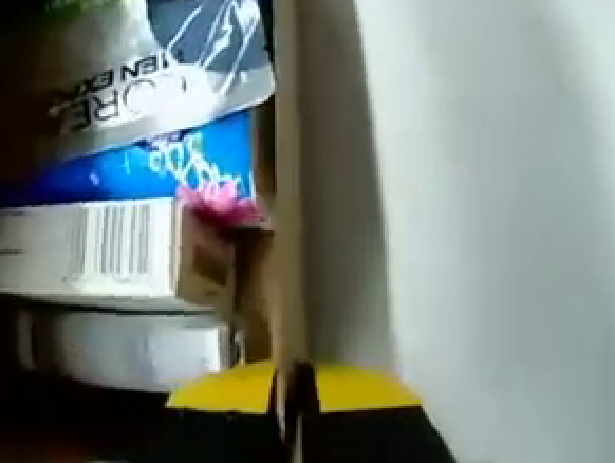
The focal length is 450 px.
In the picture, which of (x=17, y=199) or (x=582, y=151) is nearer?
(x=17, y=199)

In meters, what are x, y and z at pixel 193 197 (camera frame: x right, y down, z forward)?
(-0.035, -0.010, 0.132)

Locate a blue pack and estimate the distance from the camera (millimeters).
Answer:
[144, 165], 132 millimeters

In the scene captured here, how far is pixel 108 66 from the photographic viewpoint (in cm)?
13.7

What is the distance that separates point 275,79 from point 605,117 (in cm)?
17.2

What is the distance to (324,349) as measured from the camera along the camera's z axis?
0.171 meters

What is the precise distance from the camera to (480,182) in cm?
18.2

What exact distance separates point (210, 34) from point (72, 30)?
0.061 metres

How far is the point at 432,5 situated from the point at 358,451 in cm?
21.3

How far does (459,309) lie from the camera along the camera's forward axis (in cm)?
17.1

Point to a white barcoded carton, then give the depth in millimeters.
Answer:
(72, 246), 120 millimeters

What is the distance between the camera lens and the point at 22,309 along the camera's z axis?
0.153m

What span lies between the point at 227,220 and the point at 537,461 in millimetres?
161

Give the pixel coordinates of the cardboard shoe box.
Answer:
[286,51]

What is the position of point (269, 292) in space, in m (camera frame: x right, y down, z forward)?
(-0.015, 0.024, 0.176)

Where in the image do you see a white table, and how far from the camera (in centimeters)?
(506, 142), 18.5 centimeters

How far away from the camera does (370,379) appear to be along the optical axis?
99 mm

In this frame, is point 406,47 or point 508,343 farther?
point 406,47

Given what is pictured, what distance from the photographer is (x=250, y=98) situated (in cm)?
12.8

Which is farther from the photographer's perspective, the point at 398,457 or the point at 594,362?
the point at 594,362

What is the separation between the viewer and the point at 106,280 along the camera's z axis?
0.384 feet
